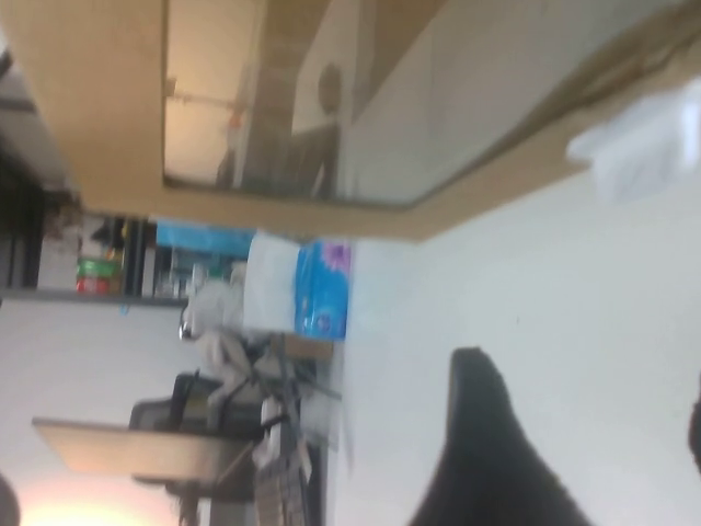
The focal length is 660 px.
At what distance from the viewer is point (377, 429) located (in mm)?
795

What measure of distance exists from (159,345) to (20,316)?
59.2 centimetres

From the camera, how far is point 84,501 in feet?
9.451

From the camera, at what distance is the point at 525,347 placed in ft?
1.612

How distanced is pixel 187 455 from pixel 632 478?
1213mm

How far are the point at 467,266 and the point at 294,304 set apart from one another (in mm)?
425

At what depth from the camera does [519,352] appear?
498 mm

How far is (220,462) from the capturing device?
125.0 centimetres

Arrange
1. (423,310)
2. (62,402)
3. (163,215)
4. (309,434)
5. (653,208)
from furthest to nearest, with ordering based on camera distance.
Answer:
(62,402) > (309,434) > (423,310) > (653,208) > (163,215)

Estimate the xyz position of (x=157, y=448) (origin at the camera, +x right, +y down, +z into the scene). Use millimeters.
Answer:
(-310, 301, 1120)

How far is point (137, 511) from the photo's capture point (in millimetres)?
2926

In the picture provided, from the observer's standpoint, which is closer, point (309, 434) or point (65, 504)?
point (309, 434)

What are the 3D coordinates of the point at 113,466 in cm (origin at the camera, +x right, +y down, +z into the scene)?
(-44.6, 38.3, 130.3)

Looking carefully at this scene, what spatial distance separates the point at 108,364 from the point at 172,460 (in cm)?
176.7

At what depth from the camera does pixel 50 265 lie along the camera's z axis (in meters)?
3.061

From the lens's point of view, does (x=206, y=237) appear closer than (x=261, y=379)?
No

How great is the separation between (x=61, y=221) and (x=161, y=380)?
891 millimetres

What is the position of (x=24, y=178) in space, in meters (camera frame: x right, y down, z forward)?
(-1.326, -0.387, 2.795)

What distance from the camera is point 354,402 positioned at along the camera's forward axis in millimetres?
896

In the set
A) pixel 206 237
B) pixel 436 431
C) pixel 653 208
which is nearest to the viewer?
pixel 436 431

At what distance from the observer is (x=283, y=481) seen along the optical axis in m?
1.163

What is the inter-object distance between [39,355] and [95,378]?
0.251m

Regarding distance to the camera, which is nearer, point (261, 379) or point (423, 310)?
point (423, 310)
